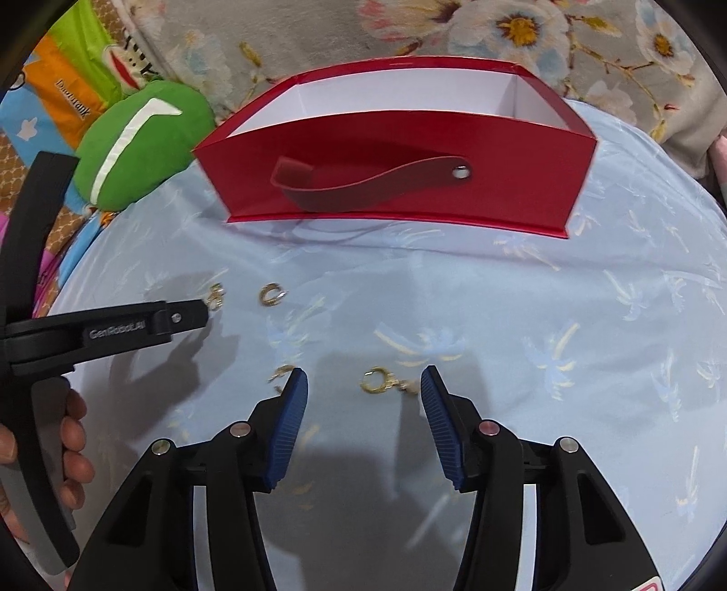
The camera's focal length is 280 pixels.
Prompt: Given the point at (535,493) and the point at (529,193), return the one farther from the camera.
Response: The point at (529,193).

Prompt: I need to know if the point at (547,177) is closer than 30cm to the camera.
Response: Yes.

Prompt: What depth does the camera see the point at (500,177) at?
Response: ~16.4cm.

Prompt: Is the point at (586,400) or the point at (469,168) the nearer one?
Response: The point at (586,400).

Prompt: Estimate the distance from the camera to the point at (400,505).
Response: ~10.6cm.

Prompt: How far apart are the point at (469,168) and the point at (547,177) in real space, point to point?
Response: ~5.8cm.

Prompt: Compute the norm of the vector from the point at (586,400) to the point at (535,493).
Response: ~5.9cm.

